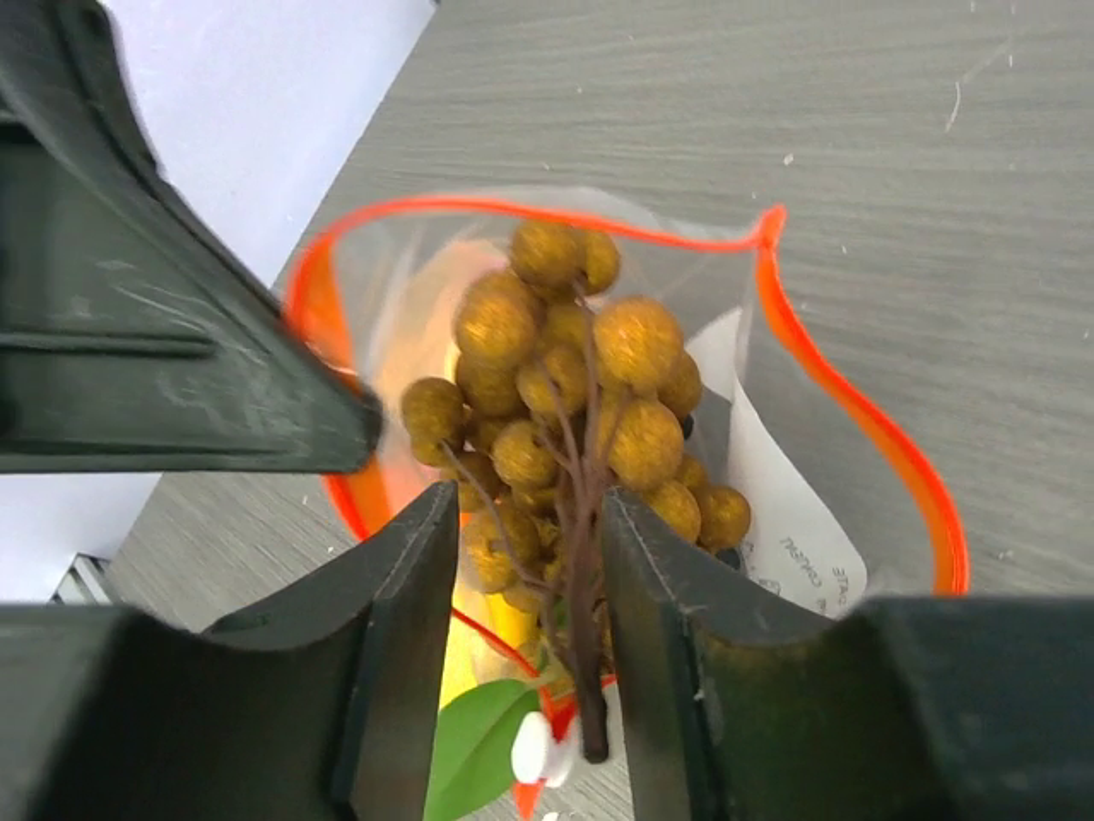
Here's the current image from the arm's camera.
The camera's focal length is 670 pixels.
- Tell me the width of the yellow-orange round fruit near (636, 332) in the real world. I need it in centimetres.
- 2.3 cm.
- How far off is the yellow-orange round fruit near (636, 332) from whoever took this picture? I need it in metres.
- 0.165 m.
